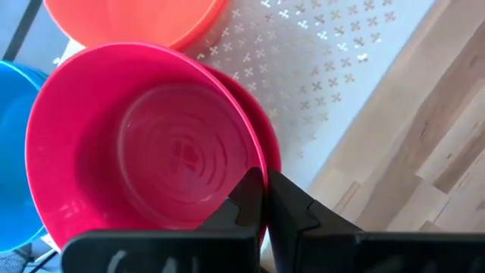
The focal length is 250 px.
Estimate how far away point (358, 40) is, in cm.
17.3
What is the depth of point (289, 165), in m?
0.183
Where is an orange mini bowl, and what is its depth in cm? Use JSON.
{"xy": [167, 30], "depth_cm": 17.9}
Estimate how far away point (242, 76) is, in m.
0.187
